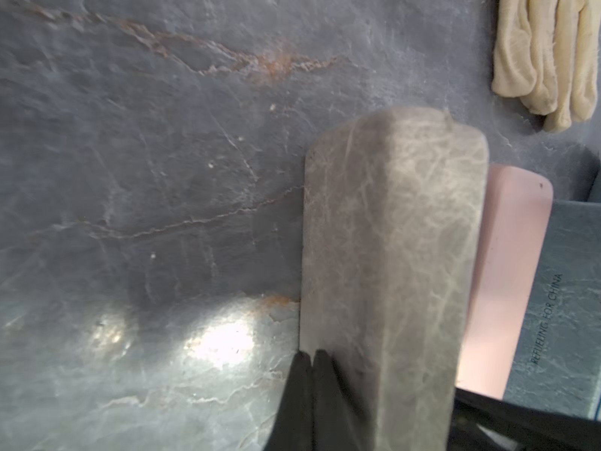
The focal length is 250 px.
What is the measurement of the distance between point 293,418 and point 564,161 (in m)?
0.304

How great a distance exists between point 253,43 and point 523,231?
0.176 metres

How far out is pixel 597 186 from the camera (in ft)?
0.812

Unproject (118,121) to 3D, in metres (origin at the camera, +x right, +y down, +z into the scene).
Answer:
(-0.062, -0.033, 0.086)

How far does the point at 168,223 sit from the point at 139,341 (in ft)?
0.150

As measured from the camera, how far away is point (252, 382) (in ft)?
0.415

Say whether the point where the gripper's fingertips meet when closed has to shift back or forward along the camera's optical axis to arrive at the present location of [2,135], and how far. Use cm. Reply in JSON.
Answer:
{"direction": "back", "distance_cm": 2.0}

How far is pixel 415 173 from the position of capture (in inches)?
2.40

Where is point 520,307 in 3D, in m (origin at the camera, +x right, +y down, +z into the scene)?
(0.144, 0.051, 0.165)

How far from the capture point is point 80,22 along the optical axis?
3.07 inches

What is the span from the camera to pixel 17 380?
0.287 ft

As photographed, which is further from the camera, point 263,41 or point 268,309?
point 268,309

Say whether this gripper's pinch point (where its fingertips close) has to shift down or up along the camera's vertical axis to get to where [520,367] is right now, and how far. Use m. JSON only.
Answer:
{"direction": "down", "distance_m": 0.050}

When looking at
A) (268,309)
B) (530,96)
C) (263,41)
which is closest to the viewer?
(263,41)

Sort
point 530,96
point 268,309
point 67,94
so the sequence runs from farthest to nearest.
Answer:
point 530,96
point 268,309
point 67,94

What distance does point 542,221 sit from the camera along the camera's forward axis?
0.525 ft

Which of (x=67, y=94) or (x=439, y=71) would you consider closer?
(x=67, y=94)

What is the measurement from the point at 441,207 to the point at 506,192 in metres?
0.106

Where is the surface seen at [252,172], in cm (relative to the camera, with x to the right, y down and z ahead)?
(-2.0, -2.1, 10.8)

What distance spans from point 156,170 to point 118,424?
0.317 feet

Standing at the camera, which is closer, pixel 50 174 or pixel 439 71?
pixel 50 174

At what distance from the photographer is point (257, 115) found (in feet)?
0.344

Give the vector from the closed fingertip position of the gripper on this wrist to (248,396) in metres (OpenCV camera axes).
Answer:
(-0.027, 0.030, 0.031)

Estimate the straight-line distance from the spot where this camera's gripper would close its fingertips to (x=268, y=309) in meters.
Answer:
0.034

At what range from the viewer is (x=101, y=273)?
92 mm

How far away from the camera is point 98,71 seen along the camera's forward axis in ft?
0.268

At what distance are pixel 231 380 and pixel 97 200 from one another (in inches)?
3.62
